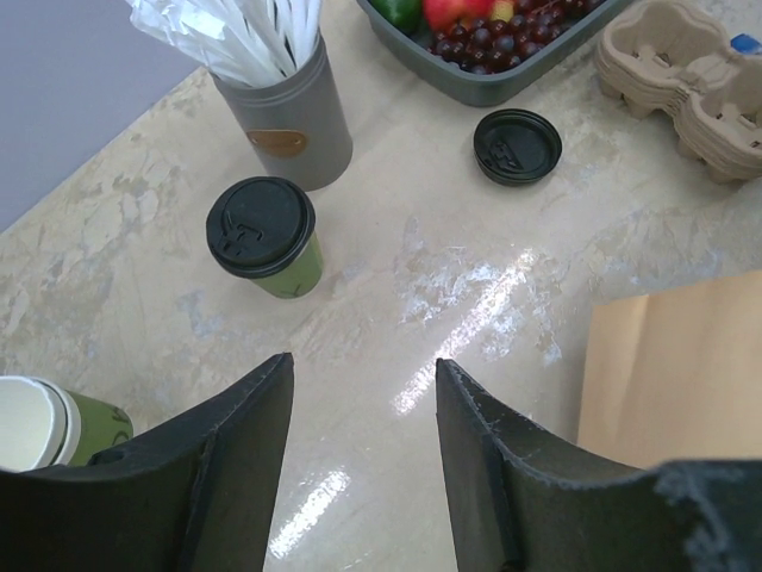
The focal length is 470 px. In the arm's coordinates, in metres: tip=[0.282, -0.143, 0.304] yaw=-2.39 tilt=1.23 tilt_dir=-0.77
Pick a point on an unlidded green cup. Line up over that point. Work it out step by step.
Unlidded green cup: pixel (48, 423)
Spot straight below the gripper: (421, 438)
Offset right in the image ≈ -0.253 m
Offset up in the image ≈ 0.002 m
Image right, in the arm's axes = (cos(yaw), sin(yaw)) = (cos(-2.39), sin(-2.39)) = (-0.731, -0.683)
Image up, in the arm's axes = (-sin(yaw), cos(yaw)) = (0.683, -0.731)
Move = offset right × image right + offset up × image up = -0.253 × (-0.731, -0.683) + 0.002 × (0.683, -0.731) = (0.186, 0.171) m
New position = tip + move = (0.282, -0.143) + (0.186, 0.171) = (0.468, 0.028) m
Distance to move = √(0.186² + 0.171²) = 0.253 m
Lined up before the move (within 0.02 m)? 0.253 ≥ 0.02, so no
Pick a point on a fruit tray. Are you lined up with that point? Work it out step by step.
Fruit tray: pixel (506, 86)
Spot straight below the gripper: (421, 438)
Offset right in the image ≈ 0.105 m
Offset up in the image ≈ 0.352 m
Image right, in the arm's axes = (cos(yaw), sin(yaw)) = (cos(-2.39), sin(-2.39)) = (-0.731, -0.683)
Image up, in the arm's axes = (-sin(yaw), cos(yaw)) = (0.683, -0.731)
Move = offset right × image right + offset up × image up = 0.105 × (-0.731, -0.683) + 0.352 × (0.683, -0.731) = (0.164, -0.329) m
New position = tip + move = (0.282, -0.143) + (0.164, -0.329) = (0.446, -0.472) m
Distance to move = √(0.164² + (-0.329)²) = 0.368 m
Lined up (within 0.02 m)? 0.368 ≥ 0.02, so no
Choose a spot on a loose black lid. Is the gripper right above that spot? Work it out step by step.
Loose black lid: pixel (518, 145)
Spot straight below the gripper: (421, 438)
Offset right in the image ≈ 0.114 m
Offset up in the image ≈ 0.298 m
Image right, in the arm's axes = (cos(yaw), sin(yaw)) = (cos(-2.39), sin(-2.39)) = (-0.731, -0.683)
Image up, in the arm's axes = (-sin(yaw), cos(yaw)) = (0.683, -0.731)
Move = offset right × image right + offset up × image up = 0.114 × (-0.731, -0.683) + 0.298 × (0.683, -0.731) = (0.120, -0.296) m
New position = tip + move = (0.282, -0.143) + (0.120, -0.296) = (0.402, -0.439) m
Distance to move = √(0.120² + (-0.296)²) = 0.319 m
Lined up (within 0.02 m)? 0.319 ≥ 0.02, so no
